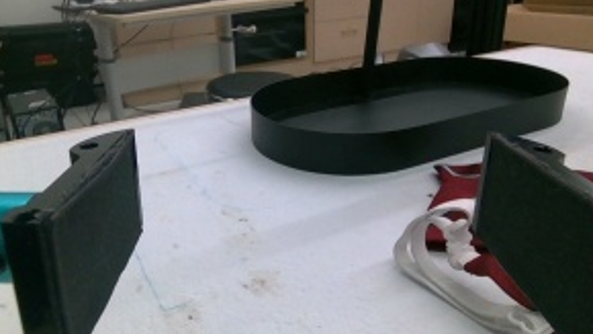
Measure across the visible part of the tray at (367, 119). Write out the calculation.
Actual span: about 25.4 cm
Edge pixels: (252, 138), (565, 90)
Apparent span = sqrt((565 - 252)^2 + (138 - 90)^2) = 317 px
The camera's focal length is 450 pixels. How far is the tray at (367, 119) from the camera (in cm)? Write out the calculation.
Depth = focal length * actual span / apparent span = 450 * 25.4 / 317 = 36.1 cm
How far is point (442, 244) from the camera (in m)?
0.219
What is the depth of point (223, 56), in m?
2.082
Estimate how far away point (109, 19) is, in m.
1.365
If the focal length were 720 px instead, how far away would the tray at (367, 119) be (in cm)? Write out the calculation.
Depth = focal length * actual span / apparent span = 720 * 25.4 / 317 = 57.7 cm
